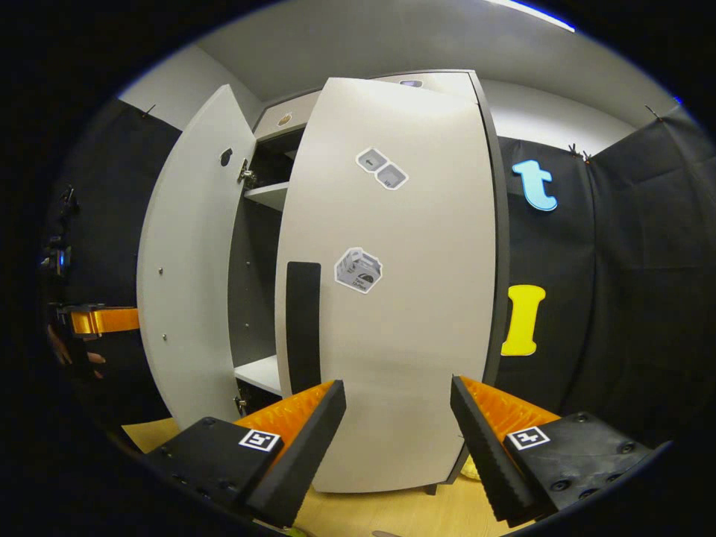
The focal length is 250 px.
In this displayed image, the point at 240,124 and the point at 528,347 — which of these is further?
the point at 528,347

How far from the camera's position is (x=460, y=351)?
0.237m

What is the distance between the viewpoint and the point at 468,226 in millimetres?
245

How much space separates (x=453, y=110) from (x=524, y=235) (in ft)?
2.160

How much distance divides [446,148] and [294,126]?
0.342 m

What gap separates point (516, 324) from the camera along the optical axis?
0.686 m

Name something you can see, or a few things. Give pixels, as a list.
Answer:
- wooden tabletop (393,511)

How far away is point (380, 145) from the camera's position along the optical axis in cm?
27.7

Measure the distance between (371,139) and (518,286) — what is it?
0.739m

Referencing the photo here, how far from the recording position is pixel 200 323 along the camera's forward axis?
0.370m

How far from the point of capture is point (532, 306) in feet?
2.216

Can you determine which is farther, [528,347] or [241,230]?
[528,347]

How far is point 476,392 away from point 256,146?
0.624 metres

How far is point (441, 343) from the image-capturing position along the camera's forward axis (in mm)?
243

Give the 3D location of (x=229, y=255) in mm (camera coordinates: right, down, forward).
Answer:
(-270, -32, 447)

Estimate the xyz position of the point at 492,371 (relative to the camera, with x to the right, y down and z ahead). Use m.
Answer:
(0.156, 0.140, 0.227)

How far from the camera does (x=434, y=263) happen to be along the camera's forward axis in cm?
25.0

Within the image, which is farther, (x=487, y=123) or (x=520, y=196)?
(x=520, y=196)
